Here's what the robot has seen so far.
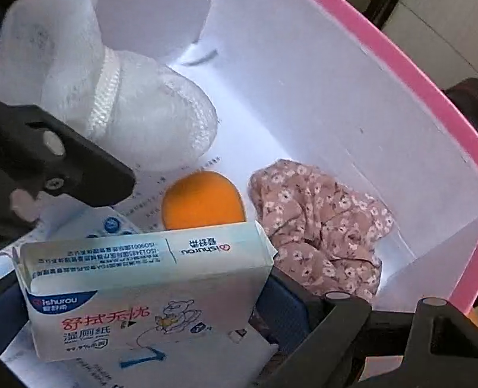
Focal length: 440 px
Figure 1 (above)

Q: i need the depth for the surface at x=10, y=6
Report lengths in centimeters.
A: Around 12.0 cm.
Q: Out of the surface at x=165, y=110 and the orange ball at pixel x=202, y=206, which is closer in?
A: The surface at x=165, y=110 is closer to the camera.
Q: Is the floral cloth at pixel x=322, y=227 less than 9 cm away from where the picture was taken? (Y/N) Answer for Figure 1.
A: N
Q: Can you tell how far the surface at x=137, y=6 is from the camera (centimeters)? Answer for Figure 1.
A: Estimated at 21.7 cm.
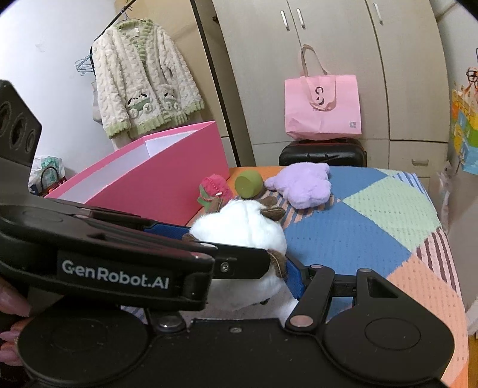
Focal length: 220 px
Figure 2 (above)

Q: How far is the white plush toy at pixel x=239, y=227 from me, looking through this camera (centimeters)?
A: Its depth is about 13.1 cm.
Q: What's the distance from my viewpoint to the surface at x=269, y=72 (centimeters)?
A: That's 88.7 cm.
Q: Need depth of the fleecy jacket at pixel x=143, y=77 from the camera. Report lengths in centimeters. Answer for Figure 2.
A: I'd estimate 89.6 cm.
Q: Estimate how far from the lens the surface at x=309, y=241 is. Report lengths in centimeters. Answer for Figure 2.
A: 22.6 cm, roughly.
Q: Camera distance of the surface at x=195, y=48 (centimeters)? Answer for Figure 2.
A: 103.0 cm or so.
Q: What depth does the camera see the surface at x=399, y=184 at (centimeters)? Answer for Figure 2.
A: 27.3 cm.
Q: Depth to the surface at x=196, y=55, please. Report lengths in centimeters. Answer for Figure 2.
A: Roughly 105.4 cm from the viewpoint.
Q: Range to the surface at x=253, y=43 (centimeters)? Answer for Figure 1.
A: 26.1 cm.
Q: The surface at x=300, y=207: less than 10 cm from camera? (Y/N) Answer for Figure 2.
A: N
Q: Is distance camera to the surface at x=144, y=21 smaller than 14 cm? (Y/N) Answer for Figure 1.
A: N
